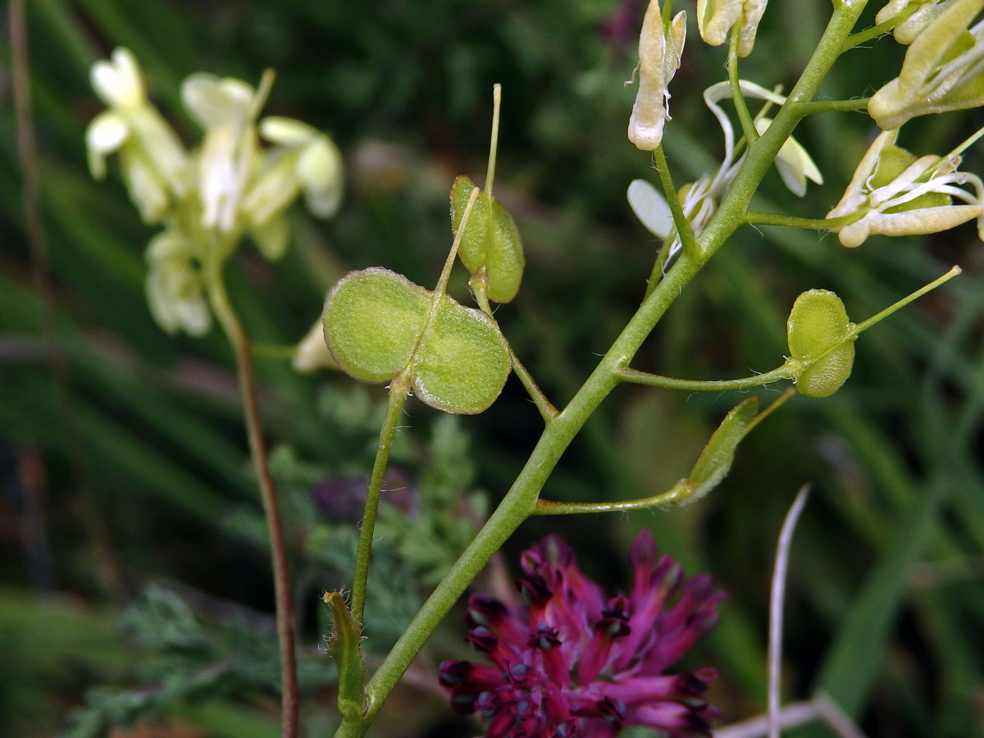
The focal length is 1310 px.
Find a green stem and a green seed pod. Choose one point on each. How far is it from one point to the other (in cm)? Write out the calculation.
Green stem: at (375, 493), depth ≈ 7.8 cm
Green seed pod: at (416, 340), depth ≈ 8.1 cm
Gap across the image ≈ 0.9 cm
Depth gap = 8.1 - 7.8 = 0.3 cm
Straight-line distance = sqrt(gap across the image^2 + depth gap^2) = sqrt(0.9^2 + 0.3^2) = 0.9 cm
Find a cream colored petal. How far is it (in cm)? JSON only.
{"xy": [793, 162], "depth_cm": 8.9}
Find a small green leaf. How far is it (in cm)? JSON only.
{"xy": [346, 658], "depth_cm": 7.7}
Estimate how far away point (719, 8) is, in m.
0.083
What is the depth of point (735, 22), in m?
0.083
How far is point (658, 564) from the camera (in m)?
0.099
